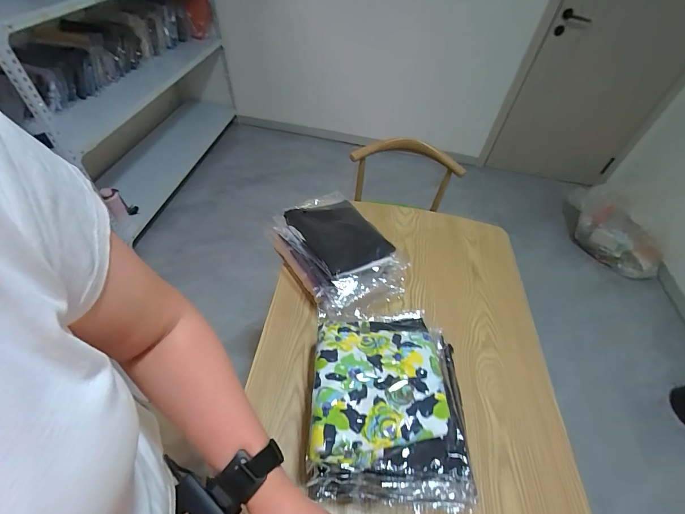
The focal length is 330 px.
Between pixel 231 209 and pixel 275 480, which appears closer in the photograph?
pixel 275 480

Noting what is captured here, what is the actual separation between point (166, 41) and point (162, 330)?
2253mm

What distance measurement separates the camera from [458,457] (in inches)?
17.38

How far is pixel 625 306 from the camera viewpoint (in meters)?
1.85

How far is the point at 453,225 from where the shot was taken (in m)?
0.93

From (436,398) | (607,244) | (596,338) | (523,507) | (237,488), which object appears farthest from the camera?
(607,244)

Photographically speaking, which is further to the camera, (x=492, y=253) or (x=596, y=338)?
(x=596, y=338)

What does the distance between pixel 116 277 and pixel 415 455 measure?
417 mm

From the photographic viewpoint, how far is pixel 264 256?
1865 mm

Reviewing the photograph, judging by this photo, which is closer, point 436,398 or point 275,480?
point 275,480

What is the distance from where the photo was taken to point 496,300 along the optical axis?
0.79m

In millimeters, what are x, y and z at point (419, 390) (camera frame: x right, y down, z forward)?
(115, 201, 496)

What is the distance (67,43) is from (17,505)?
197.8cm

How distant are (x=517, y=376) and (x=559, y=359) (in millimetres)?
1294

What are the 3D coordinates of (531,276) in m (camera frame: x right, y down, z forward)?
(1.135, 0.117, 1.985)

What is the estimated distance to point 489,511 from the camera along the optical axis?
52.1 centimetres

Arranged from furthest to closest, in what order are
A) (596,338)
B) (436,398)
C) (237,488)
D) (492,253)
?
(596,338) > (492,253) > (436,398) > (237,488)

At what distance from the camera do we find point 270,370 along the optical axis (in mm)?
679

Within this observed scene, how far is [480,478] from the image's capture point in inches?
21.44

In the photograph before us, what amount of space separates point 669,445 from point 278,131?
283.5 cm

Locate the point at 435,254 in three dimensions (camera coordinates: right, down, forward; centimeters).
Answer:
(24.3, -0.7, 86.8)

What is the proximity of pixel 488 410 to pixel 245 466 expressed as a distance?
0.48 m

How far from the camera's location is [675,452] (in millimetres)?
1355
